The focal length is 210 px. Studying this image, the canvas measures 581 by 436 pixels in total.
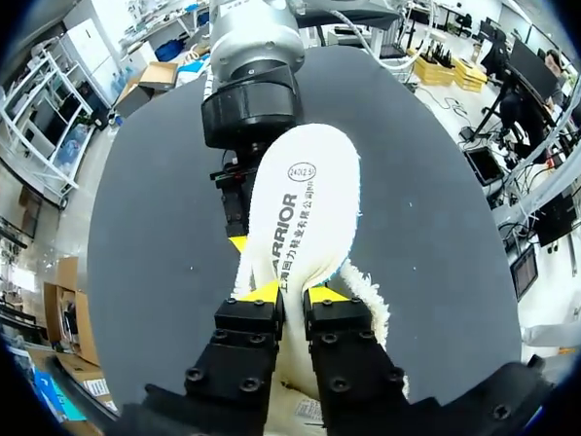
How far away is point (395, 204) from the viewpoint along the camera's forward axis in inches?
8.55

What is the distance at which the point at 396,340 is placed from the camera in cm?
16.5

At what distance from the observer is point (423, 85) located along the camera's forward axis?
4.457 feet

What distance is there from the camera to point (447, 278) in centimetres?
17.8

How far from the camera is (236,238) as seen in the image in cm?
20.2

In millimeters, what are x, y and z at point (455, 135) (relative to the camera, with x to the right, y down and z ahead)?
(1314, -633, 1140)

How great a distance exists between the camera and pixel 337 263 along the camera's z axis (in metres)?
0.090

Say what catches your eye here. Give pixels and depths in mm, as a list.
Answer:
- pale insole (308, 198): 95 mm

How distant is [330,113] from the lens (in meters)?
0.279

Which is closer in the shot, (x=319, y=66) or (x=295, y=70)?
(x=295, y=70)

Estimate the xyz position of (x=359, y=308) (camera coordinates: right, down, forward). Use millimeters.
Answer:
(27, 37, 74)

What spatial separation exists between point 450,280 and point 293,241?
20.8 centimetres

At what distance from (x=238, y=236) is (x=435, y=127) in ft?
1.106

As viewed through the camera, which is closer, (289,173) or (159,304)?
(289,173)

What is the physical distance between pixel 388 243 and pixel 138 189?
1.240 feet

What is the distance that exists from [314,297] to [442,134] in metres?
0.331

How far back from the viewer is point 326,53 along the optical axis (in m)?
0.362
